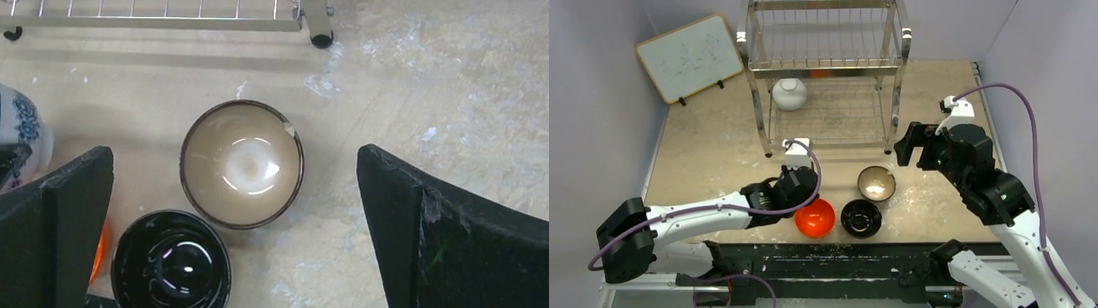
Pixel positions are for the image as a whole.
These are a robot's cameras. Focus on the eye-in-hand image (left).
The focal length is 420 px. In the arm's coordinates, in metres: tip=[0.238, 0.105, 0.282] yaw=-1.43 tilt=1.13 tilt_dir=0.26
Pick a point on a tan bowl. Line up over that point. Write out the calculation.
Tan bowl: pixel (242, 163)
Spot straight below the gripper: (302, 183)
Gap right in the image ≈ -0.062 m
Gap up in the image ≈ 0.023 m
Image right, in the arm's axes = (cos(yaw), sin(yaw)) = (cos(-1.43), sin(-1.43)) = (0.140, -0.990)
Image up, in the arm's axes = (-sin(yaw), cos(yaw)) = (0.990, 0.140)
Move = gap right × image right + gap up × image up = -0.062 × (0.140, -0.990) + 0.023 × (0.990, 0.140) = (0.014, 0.065) m
Target = tip + move = (0.238, 0.105) + (0.014, 0.065) = (0.252, 0.170) m
Length of the move = √(0.014² + 0.065²) = 0.066 m
Lined up to begin with (within 0.02 m)? 0.066 ≥ 0.02, so no
